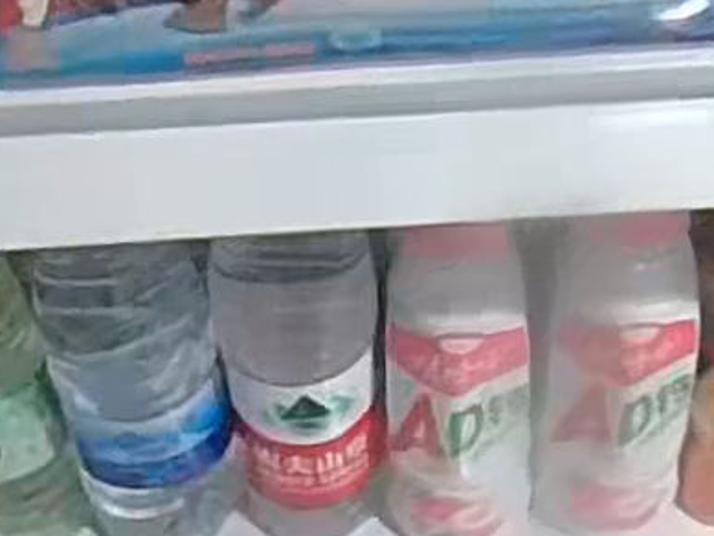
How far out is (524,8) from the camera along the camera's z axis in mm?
311

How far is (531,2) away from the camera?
1.025 ft

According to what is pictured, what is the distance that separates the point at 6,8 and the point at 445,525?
29.7cm

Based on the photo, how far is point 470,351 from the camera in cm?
44.6

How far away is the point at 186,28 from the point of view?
12.09 inches

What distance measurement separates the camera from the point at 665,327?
44.1cm

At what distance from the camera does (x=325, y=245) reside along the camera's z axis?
0.451 m

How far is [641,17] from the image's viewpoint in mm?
308

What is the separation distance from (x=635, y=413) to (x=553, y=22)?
21.2cm

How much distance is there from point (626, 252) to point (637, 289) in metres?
0.014

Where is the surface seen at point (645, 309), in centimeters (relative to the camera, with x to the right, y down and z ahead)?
(10.6, 1.5, 43.9)

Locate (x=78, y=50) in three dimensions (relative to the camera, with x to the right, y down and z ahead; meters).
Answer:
(-0.069, -0.054, 0.306)

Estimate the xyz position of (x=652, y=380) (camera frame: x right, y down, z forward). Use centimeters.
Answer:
(11.3, 4.3, 45.8)

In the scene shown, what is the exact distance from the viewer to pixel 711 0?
12.11 inches

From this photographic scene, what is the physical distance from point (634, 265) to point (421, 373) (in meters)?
0.089

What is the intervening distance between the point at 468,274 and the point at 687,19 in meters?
0.165

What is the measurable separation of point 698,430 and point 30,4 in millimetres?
333

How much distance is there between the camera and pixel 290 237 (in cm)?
44.5
